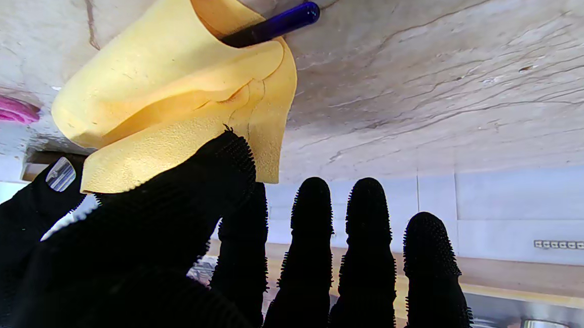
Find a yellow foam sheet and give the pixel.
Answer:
(181, 98)

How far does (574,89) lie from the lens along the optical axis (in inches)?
5.27

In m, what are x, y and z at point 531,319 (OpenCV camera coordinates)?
(0.262, 0.170, 0.286)

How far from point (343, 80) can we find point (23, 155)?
0.413 metres

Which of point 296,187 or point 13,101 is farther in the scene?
point 296,187

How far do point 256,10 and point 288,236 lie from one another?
494mm

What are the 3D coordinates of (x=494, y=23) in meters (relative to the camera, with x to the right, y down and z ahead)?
(0.068, -0.047, 0.094)

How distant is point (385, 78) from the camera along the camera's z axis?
0.133 meters

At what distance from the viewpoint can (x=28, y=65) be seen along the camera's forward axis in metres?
0.133

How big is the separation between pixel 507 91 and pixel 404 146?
4.29 inches

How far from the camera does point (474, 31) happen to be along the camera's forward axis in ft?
0.323

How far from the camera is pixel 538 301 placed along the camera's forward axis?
287 millimetres

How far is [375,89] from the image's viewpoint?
14.6cm

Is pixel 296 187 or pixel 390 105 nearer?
pixel 390 105

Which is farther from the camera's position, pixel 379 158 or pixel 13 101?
pixel 379 158

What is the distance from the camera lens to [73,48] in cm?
12.0

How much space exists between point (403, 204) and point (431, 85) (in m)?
0.312

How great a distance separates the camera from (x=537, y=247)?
0.995ft
